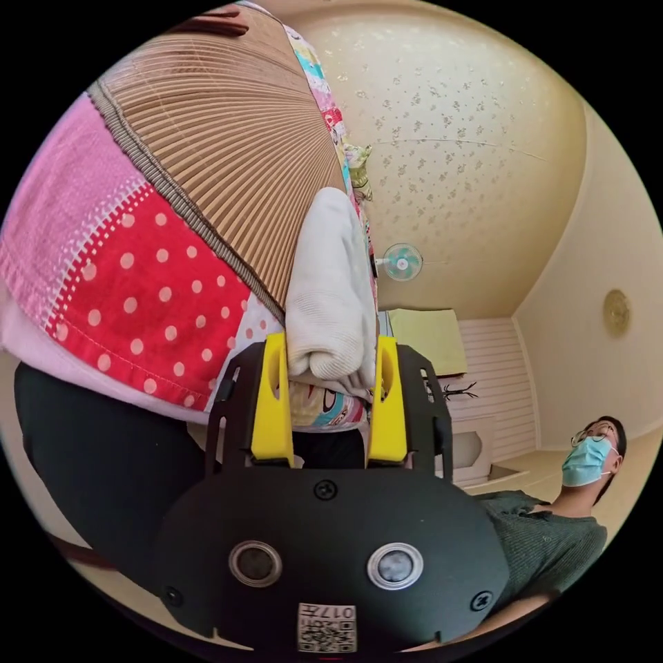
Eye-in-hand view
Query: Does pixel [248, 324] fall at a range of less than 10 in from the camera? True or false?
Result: True
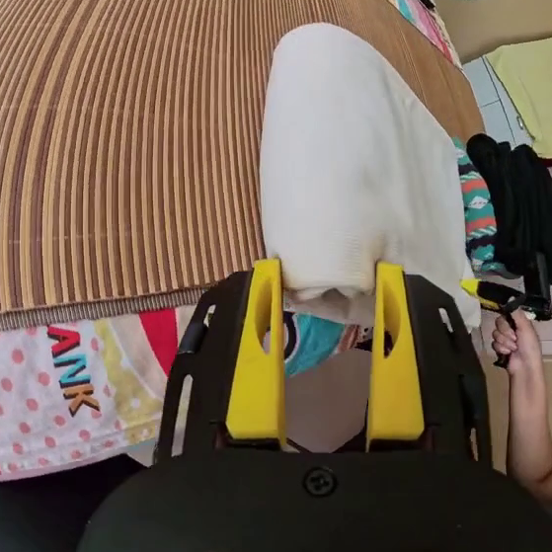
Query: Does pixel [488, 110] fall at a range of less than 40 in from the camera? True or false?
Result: False
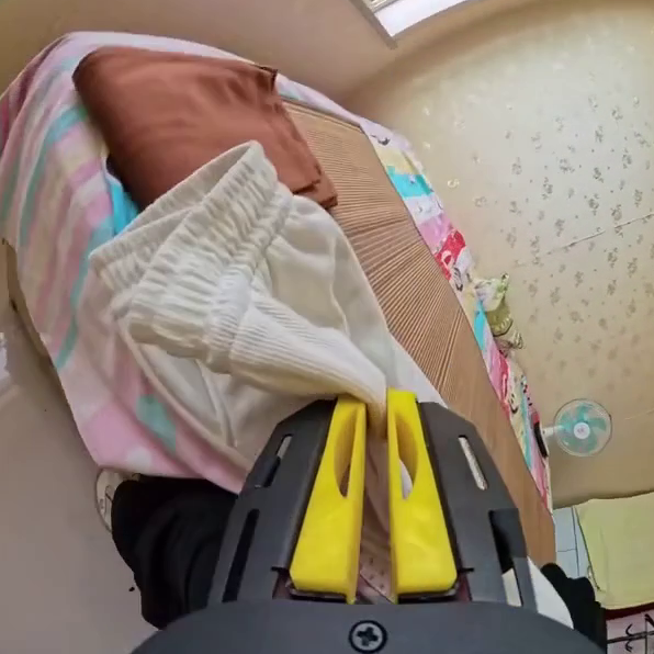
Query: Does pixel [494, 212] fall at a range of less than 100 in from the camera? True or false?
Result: True
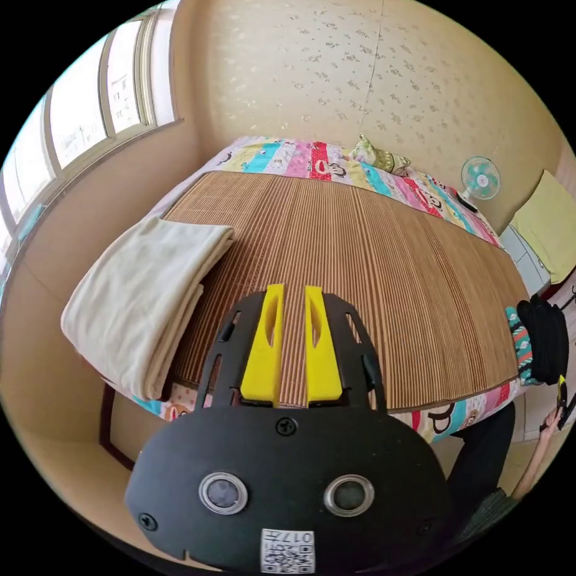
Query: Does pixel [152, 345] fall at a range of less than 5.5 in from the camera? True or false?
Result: False
